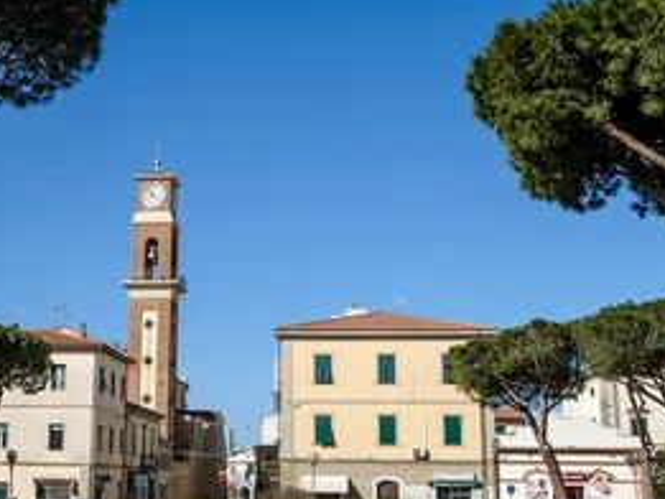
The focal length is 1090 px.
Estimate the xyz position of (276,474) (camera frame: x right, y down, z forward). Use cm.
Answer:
(-279, 1105, 5341)

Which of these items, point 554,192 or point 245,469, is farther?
point 245,469

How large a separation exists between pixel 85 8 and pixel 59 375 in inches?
1599

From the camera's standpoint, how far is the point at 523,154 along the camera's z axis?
16.5m

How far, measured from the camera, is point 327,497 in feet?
150

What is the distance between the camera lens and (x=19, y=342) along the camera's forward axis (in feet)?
126

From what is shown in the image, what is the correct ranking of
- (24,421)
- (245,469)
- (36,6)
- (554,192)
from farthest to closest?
(245,469), (24,421), (554,192), (36,6)

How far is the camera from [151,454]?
198ft

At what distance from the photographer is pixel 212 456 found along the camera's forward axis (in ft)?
245

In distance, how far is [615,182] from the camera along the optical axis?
55.5 feet

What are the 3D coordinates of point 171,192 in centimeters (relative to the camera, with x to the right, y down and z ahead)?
(-922, -328, 6201)

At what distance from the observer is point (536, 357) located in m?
38.8

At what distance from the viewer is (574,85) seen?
51.7ft

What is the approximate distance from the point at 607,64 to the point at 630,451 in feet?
119

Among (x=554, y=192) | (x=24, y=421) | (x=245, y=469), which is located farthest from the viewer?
(x=245, y=469)

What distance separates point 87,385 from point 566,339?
74.9 ft

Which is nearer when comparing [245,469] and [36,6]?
[36,6]

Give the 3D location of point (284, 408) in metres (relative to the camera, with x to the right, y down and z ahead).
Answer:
(-2.09, 6.76, 46.30)

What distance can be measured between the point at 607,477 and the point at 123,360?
949 inches

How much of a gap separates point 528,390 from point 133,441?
974 inches

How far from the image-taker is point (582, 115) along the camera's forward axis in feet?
51.8

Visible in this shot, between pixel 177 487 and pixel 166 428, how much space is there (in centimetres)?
623
